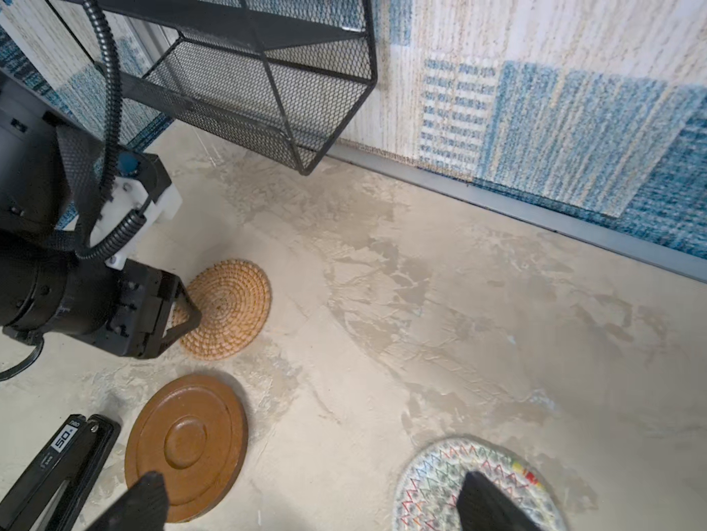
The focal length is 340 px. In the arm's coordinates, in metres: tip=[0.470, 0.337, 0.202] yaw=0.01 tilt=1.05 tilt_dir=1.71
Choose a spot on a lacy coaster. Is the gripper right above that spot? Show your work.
Lacy coaster: pixel (430, 506)
Spot straight below the gripper: (365, 517)
Gap right in the picture ~ 0.045 m
Gap up in the picture ~ 0.006 m
Picture right, in the arm's axes = (cos(yaw), sin(yaw)) = (cos(0.01), sin(0.01)) = (1.000, 0.010)
Picture up, in the arm's axes = (-sin(yaw), cos(yaw)) = (-0.010, 1.000)
Move = gap right * picture right + gap up * picture up = 0.045 * (1.000, 0.010) + 0.006 * (-0.010, 1.000) = (0.045, 0.006) m
Goal = tip + move = (0.470, 0.337) + (0.045, 0.006) = (0.515, 0.343) m
Distance to move = sqrt(0.045**2 + 0.006**2) = 0.045 m
Lined up (within 0.02 m)? 0.045 >= 0.02, so no
